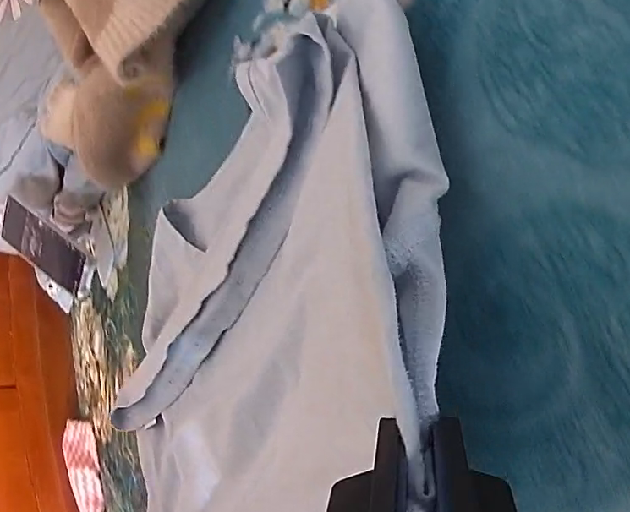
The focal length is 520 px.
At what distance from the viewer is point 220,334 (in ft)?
0.88

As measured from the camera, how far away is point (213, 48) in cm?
38.7

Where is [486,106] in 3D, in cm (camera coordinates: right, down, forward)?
(5.8, -5.4, 17.0)

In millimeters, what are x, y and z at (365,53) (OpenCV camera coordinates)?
(17, -79, 191)

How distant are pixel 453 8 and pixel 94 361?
2.259ft

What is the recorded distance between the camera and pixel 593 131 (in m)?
0.14

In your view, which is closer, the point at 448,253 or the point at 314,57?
the point at 448,253

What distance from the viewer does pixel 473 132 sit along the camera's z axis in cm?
17.5

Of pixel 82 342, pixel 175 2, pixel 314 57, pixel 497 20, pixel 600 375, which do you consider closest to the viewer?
pixel 600 375

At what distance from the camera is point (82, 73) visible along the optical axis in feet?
1.41

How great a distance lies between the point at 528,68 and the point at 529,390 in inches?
4.21

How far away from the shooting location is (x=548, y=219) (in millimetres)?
149

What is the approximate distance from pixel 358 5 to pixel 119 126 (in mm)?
310

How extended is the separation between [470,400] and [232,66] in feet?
0.93

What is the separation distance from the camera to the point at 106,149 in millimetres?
457

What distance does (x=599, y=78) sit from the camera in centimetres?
13.3

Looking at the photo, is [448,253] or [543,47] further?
[448,253]

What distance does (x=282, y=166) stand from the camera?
0.23 metres

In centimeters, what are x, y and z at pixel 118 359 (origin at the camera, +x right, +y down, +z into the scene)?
(-24.6, 12.1, 60.2)

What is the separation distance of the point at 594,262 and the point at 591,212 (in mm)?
15

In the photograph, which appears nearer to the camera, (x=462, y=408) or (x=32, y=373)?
(x=462, y=408)

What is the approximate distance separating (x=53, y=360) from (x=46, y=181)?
375 mm

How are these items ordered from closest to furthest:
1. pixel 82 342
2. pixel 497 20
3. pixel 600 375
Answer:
pixel 600 375, pixel 497 20, pixel 82 342
